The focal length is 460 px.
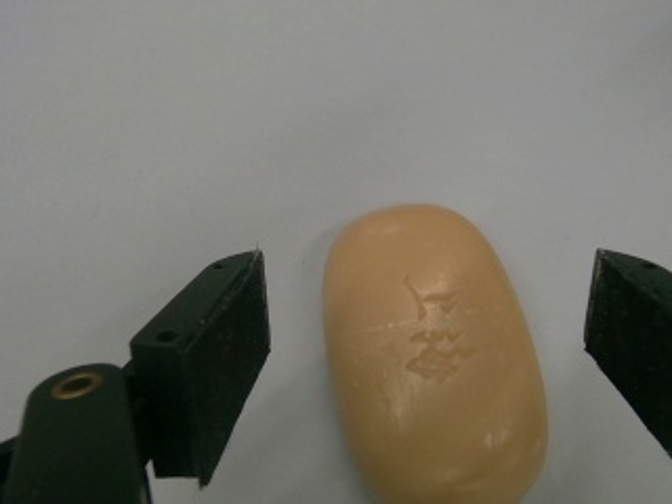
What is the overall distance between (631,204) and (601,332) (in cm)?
10.0

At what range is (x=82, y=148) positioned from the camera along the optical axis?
0.19 m

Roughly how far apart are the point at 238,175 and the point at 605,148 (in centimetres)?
14.8

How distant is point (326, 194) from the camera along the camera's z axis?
0.17 m

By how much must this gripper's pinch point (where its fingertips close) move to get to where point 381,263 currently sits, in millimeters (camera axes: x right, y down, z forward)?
(-7, -4, 19)

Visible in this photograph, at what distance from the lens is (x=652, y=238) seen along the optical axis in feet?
0.51

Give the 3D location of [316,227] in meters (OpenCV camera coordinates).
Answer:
(-0.007, -0.009, 0.167)

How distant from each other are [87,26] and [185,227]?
0.13 m

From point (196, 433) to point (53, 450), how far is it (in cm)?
1.9

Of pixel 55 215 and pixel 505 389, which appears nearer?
pixel 505 389

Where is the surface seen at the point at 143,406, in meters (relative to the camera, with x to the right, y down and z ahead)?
(-0.027, 0.022, 0.068)

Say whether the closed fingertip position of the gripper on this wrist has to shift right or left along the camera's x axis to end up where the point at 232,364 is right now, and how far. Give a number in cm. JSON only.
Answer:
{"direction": "left", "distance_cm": 3.9}

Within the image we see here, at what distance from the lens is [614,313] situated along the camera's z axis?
8.4cm

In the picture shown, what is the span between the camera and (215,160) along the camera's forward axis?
0.18 metres

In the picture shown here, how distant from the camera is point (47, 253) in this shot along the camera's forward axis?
0.17 meters

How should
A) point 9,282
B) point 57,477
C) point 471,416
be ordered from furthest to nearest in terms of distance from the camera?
point 9,282, point 471,416, point 57,477

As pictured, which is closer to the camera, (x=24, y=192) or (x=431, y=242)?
(x=431, y=242)

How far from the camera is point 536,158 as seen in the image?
17.5 centimetres

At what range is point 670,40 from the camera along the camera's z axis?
0.20 m

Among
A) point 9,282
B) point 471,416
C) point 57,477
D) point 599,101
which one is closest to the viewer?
point 57,477

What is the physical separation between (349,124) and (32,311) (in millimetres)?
131

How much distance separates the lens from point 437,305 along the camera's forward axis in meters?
0.12

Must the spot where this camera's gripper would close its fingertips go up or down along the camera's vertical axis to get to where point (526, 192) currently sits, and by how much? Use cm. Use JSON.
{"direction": "up", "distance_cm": 3.0}

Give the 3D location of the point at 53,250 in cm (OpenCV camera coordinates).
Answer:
(-9.9, 0.0, 17.0)

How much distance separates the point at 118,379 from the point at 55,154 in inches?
6.16

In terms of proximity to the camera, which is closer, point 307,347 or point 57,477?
point 57,477

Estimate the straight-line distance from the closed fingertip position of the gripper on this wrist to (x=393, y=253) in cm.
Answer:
2.2
